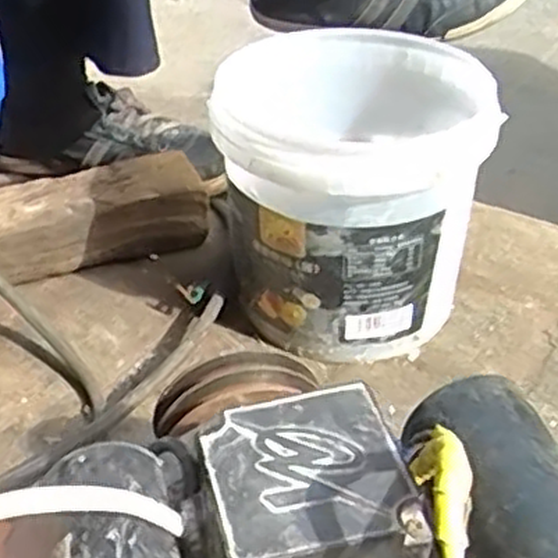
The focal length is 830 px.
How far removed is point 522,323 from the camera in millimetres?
677

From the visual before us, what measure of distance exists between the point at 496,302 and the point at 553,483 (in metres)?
0.425

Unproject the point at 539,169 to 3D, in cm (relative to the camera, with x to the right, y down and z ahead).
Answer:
(38.4, -16.2, 121.7)

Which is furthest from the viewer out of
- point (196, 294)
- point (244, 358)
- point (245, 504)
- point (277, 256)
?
point (196, 294)

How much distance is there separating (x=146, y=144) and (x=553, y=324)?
416 mm

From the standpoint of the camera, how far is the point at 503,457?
0.970ft

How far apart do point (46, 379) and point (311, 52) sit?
1.089 feet

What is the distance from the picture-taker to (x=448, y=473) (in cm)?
24.1

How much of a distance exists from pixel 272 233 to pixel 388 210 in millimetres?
88

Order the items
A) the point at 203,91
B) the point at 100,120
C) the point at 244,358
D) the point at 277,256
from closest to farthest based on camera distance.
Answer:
the point at 244,358, the point at 277,256, the point at 100,120, the point at 203,91

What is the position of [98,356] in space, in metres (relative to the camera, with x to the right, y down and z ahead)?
(-0.141, 0.061, 0.647)

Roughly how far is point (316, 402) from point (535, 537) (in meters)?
0.091

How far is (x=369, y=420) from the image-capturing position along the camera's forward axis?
1.017 ft

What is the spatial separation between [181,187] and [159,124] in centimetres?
12.9

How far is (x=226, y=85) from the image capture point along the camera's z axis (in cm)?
58.2

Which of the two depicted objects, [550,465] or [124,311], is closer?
[550,465]

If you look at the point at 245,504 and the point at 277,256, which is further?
the point at 277,256

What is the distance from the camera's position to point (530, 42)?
1657 millimetres

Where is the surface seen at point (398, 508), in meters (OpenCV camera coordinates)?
(0.040, 0.077, 0.280)

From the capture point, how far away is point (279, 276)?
23.85 inches

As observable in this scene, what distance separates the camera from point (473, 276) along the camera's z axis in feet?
2.397

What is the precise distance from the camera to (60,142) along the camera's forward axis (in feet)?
2.677

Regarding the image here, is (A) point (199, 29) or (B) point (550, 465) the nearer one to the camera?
(B) point (550, 465)
